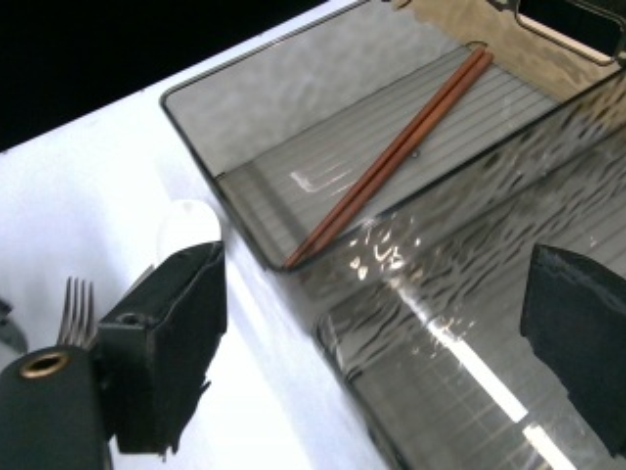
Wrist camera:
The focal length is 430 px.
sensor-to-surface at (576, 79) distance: 28.7 cm.
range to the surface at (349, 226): 26.9 cm.
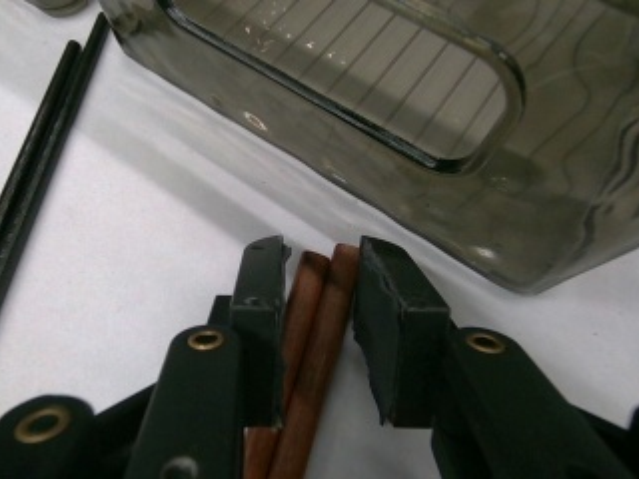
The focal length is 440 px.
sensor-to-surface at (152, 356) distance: 10.3 cm.
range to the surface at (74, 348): 10.2 cm.
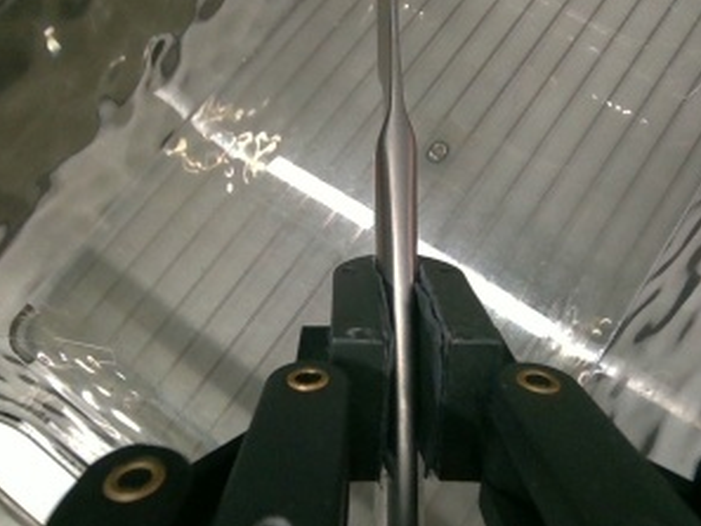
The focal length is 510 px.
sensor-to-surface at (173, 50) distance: 14.5 cm.
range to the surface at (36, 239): 14.6 cm.
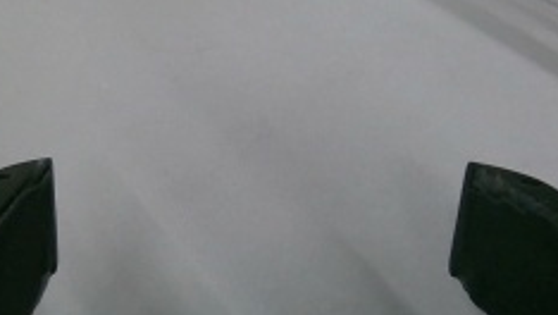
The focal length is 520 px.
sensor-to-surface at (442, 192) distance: 13.5 cm.
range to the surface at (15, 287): 7.1 cm.
